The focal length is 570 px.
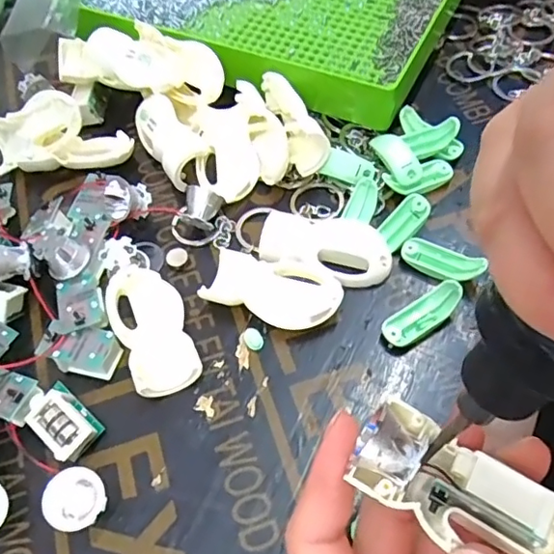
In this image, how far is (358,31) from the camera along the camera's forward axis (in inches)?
14.72

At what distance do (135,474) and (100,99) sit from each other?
0.773 feet

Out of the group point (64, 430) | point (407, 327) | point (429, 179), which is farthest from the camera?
point (429, 179)

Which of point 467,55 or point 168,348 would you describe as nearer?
point 168,348

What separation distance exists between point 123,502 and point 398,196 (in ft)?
0.670

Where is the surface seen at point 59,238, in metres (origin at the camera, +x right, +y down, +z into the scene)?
(-0.106, -0.019, 0.278)

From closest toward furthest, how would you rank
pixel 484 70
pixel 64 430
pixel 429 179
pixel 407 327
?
pixel 64 430, pixel 407 327, pixel 429 179, pixel 484 70

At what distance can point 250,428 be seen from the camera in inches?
9.99

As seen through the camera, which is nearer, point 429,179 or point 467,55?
point 429,179

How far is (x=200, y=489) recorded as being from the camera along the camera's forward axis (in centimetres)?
24.1

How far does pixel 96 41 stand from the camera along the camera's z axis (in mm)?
352

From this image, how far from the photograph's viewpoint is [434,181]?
1.027 feet

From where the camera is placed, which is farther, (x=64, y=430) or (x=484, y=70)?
(x=484, y=70)

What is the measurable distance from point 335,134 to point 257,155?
4.8 centimetres

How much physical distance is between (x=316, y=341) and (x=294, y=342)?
0.010 meters

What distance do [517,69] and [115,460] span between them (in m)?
0.326

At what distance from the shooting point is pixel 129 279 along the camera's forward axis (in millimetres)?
285

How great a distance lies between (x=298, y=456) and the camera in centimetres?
24.5

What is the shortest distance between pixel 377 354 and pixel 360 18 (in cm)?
23.9

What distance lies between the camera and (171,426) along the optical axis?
25.7 centimetres

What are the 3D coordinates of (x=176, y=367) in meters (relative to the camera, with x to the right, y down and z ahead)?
(-0.046, 0.041, 0.258)

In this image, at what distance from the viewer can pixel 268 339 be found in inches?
10.89

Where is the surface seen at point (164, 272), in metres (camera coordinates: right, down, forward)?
(-0.060, -0.002, 0.302)
